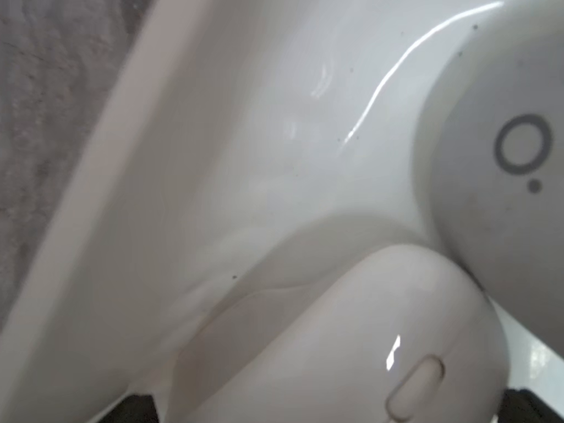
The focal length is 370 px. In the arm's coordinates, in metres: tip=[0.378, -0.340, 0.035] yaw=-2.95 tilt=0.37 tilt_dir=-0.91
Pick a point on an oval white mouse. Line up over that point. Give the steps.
Oval white mouse: pixel (389, 329)
Going straight down, the gripper lands at: (327, 405)
Offset right in the image ≈ 0.015 m
Offset up in the image ≈ 0.020 m
Image right, in the arm's axes = (cos(yaw), sin(yaw)) = (cos(-2.95), sin(-2.95)) = (-0.982, -0.190)
Image up, in the arm's axes = (-sin(yaw), cos(yaw)) = (0.190, -0.982)
Move = offset right × image right + offset up × image up = 0.015 × (-0.982, -0.190) + 0.020 × (0.190, -0.982) = (-0.011, -0.022) m
Goal = tip + move = (0.378, -0.340) + (-0.011, -0.022) = (0.367, -0.362) m
Distance to move = √((-0.011)² + (-0.022)²) = 0.025 m
Lined up already (within 0.02 m)? 0.025 ≥ 0.02, so no
